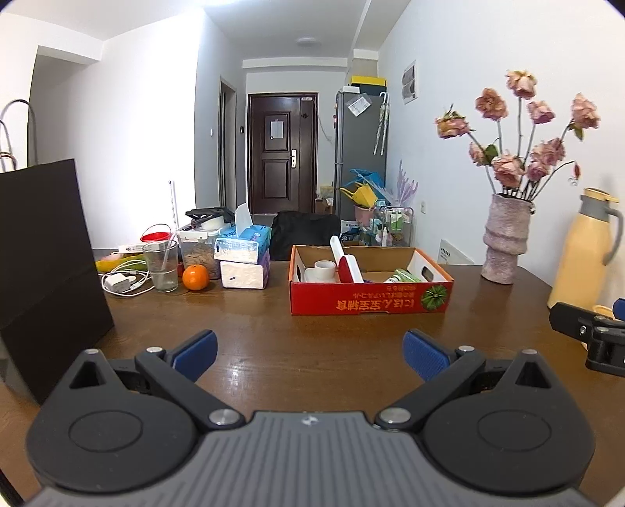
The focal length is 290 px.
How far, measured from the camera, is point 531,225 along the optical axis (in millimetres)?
857

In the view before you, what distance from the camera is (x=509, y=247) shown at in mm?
653

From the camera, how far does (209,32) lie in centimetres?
239.3

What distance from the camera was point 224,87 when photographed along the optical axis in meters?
3.353

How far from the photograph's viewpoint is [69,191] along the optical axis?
0.356 m

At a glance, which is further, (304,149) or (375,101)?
(304,149)

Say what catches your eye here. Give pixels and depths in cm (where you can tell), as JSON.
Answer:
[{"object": "white cup-shaped container", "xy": [322, 270], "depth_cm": 61.8}, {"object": "green bottle", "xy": [406, 276]}, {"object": "black bag", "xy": [43, 265]}, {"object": "glass", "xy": [160, 265]}, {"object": "red cardboard box", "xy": [369, 302], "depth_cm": 55.4}]

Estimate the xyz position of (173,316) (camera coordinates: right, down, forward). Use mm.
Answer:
(-277, 112, 536)

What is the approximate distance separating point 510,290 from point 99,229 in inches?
151.44

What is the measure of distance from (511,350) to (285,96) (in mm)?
4983

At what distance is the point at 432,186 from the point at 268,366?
1.835m

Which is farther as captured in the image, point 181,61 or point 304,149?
point 304,149

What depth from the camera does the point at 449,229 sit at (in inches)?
63.67

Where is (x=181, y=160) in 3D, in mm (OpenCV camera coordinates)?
(-1314, -1012, 2620)

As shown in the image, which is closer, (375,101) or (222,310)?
(222,310)

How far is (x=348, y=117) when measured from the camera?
2.941 m

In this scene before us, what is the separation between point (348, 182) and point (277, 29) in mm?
2249

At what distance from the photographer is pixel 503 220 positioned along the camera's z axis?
0.653 meters
